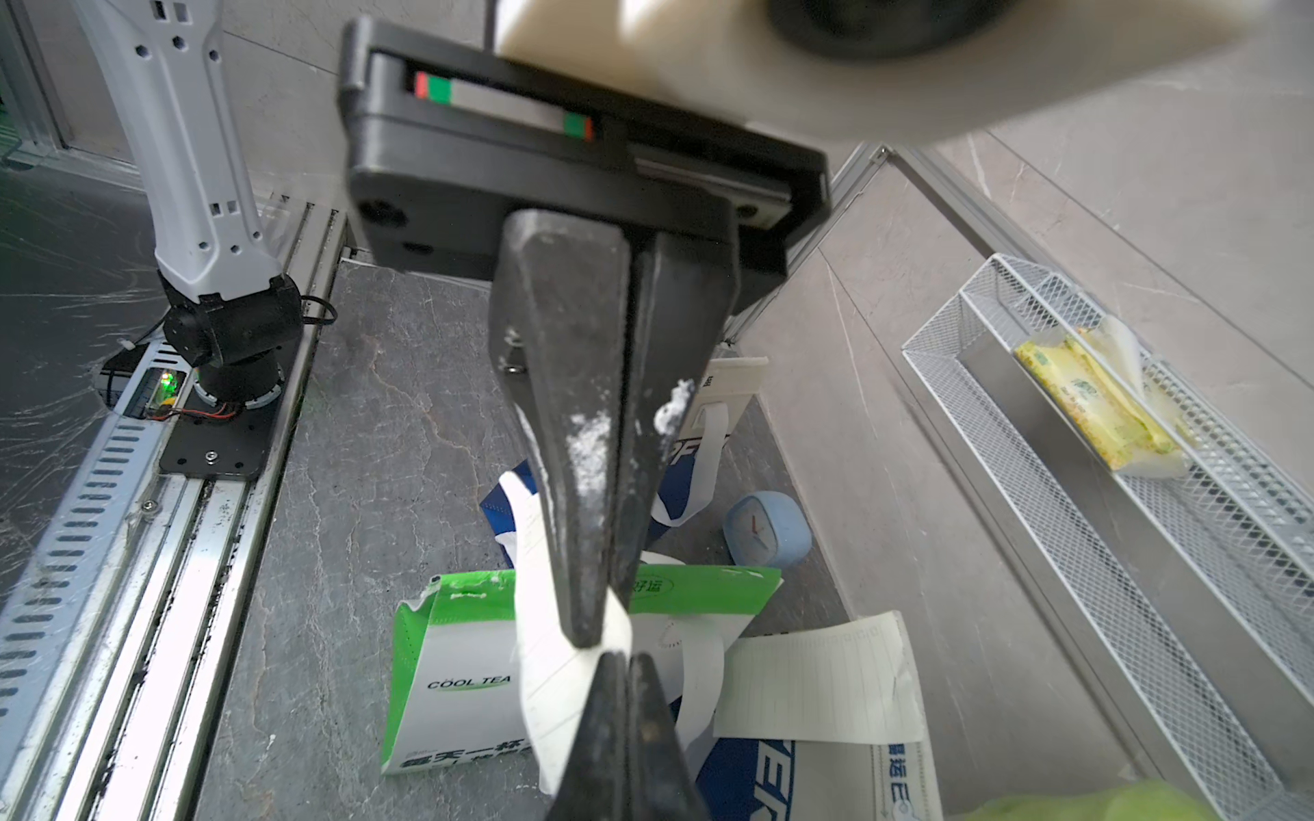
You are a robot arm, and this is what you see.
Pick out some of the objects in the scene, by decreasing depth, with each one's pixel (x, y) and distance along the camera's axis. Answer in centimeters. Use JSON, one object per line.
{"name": "light blue round object", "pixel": [762, 528], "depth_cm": 58.3}
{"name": "yellow-green object", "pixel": [1115, 425], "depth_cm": 36.7}
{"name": "blue white paper bag", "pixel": [827, 724], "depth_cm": 29.1}
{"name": "green white paper bag", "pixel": [454, 698], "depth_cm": 24.8}

